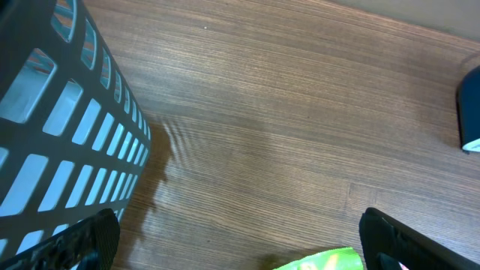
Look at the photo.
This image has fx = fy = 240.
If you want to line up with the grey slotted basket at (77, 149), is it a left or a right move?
From what I can see, left.
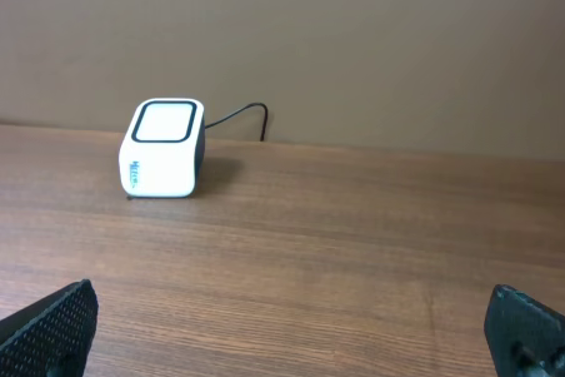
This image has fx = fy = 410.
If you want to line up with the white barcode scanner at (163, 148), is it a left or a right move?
From what I can see, left.
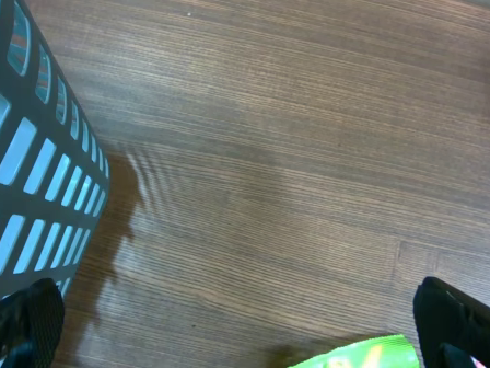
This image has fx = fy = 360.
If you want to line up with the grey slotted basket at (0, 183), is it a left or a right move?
From what I can see, left.
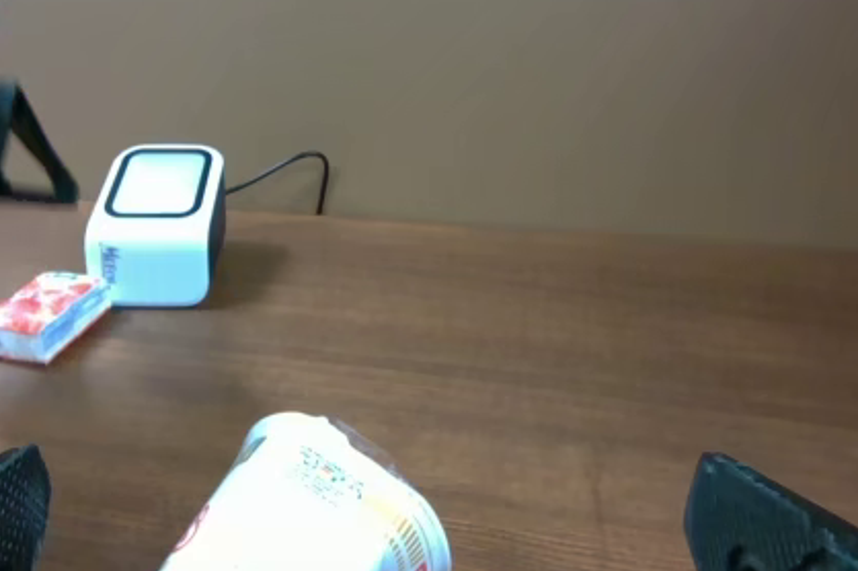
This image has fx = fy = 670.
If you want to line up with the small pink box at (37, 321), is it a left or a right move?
From what I can see, left.
